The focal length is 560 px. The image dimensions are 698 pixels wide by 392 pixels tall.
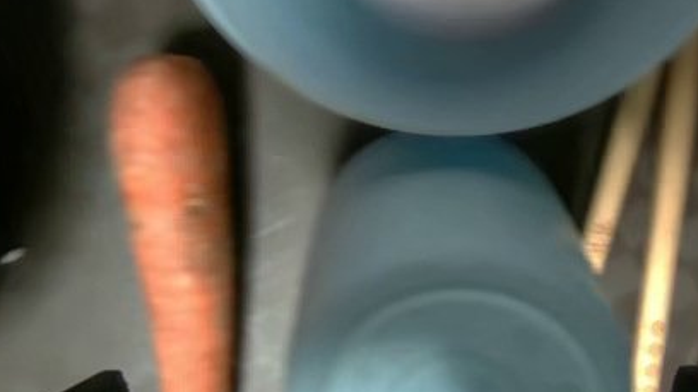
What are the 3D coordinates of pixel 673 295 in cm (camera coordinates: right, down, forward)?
(9.9, 3.0, 16.1)

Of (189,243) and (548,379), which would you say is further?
(189,243)

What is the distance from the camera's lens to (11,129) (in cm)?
17.4

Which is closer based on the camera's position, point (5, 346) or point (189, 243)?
point (189, 243)

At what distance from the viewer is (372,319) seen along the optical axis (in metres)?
0.09

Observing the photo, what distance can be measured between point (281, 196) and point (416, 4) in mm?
67

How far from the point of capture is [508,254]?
0.285ft

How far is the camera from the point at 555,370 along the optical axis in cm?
8.2

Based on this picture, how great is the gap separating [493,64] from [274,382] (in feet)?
0.40

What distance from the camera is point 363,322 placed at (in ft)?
0.28

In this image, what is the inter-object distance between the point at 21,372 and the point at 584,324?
0.19 metres

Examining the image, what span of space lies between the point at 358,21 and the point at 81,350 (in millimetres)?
140

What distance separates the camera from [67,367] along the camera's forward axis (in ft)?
0.62

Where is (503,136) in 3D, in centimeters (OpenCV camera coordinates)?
(4.4, -1.7, 15.7)

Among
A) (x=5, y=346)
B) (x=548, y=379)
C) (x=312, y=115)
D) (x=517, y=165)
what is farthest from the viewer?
(x=5, y=346)

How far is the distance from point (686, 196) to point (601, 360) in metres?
0.10

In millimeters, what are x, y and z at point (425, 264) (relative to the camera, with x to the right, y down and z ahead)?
(12, 11, 88)

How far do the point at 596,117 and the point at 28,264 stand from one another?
181 mm

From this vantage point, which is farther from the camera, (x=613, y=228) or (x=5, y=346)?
(x=5, y=346)

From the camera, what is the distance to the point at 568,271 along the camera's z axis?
3.45 inches

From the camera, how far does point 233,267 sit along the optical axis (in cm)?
16.4

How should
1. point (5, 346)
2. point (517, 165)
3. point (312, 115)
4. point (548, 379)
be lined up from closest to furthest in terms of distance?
point (548, 379)
point (517, 165)
point (312, 115)
point (5, 346)

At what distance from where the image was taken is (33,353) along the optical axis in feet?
0.62
